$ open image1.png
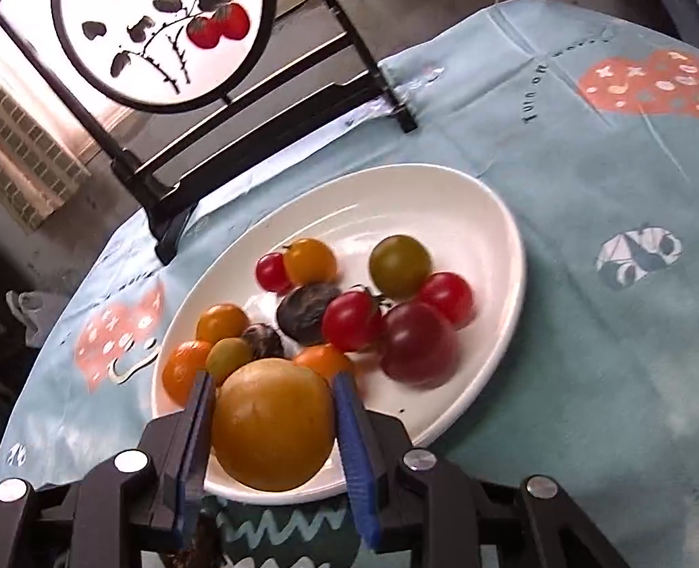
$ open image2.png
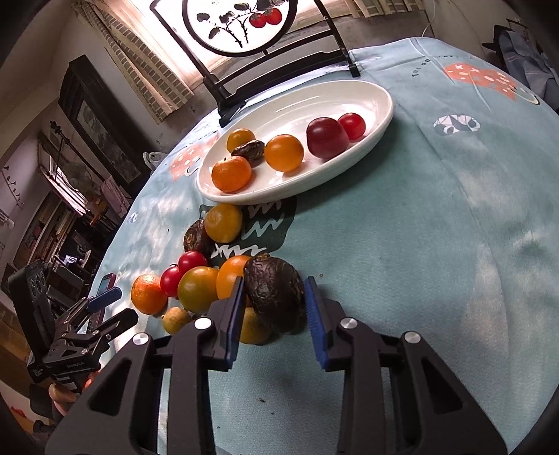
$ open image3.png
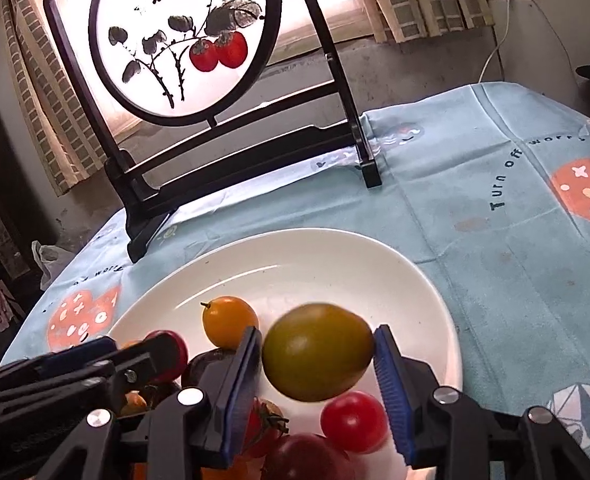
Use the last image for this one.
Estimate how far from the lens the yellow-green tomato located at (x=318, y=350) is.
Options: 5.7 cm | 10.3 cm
10.3 cm
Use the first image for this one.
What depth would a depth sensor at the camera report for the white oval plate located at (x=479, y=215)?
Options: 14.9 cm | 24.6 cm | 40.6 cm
24.6 cm
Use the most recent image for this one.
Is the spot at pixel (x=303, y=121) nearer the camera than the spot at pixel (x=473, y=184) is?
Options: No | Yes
No
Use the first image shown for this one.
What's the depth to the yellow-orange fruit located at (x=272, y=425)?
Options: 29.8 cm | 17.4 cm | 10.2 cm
10.2 cm
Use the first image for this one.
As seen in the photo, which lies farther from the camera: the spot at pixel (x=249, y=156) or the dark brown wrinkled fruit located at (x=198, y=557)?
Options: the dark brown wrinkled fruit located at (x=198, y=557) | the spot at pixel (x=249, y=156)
the spot at pixel (x=249, y=156)
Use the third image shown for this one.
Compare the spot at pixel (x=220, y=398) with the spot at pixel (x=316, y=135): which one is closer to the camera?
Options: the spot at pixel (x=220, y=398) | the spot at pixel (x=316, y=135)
the spot at pixel (x=220, y=398)
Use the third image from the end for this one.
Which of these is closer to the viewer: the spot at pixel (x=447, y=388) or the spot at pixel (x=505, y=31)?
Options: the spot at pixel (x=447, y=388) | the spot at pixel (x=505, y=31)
the spot at pixel (x=447, y=388)
